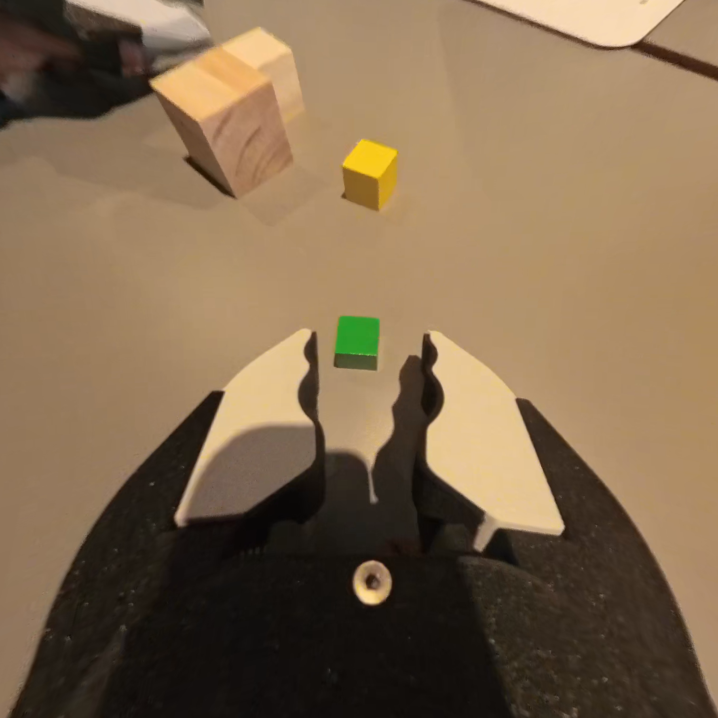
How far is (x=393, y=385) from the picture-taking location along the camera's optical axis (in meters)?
0.17

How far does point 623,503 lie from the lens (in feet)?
0.46

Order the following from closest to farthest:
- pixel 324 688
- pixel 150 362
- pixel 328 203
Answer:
pixel 324 688, pixel 150 362, pixel 328 203

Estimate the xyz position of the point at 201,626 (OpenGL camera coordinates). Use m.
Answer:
(-0.021, -0.036, -0.045)

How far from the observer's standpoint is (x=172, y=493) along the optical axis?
0.07 meters

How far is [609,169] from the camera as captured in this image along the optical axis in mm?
211

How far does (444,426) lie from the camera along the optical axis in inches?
3.13

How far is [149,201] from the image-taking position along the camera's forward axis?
0.732ft

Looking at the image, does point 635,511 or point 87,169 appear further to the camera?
point 87,169

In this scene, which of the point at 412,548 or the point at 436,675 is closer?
the point at 436,675

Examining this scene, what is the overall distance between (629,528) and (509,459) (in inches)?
0.89

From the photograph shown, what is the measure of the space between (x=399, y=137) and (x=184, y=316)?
0.635ft

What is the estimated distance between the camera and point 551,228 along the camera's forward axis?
0.642ft

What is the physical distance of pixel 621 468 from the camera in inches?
5.67

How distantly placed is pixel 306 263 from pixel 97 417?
135 mm

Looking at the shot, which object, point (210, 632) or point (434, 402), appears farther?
point (434, 402)

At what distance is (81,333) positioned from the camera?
18.7 centimetres

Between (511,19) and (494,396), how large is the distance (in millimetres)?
383

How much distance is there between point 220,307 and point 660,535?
0.777 ft

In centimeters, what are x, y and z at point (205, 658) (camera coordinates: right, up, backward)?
(-1.9, -3.8, -4.3)

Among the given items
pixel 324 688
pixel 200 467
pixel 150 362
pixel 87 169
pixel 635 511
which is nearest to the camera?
pixel 324 688

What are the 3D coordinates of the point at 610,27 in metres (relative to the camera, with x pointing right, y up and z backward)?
(0.214, 0.281, -0.264)

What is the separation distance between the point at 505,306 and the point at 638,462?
3.73 inches
